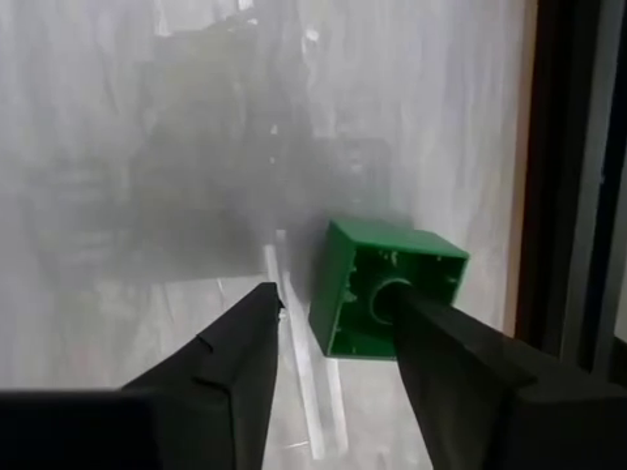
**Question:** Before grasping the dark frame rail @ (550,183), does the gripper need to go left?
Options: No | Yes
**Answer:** No

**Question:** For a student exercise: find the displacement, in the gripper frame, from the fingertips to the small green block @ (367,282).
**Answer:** 0.4 inches right, 0.2 inches up, 0.2 inches forward

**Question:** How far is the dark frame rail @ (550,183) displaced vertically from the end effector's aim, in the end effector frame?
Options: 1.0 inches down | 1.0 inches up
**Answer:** 1.0 inches up

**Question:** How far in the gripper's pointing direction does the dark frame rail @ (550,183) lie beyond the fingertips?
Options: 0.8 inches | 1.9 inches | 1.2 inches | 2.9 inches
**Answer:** 1.2 inches

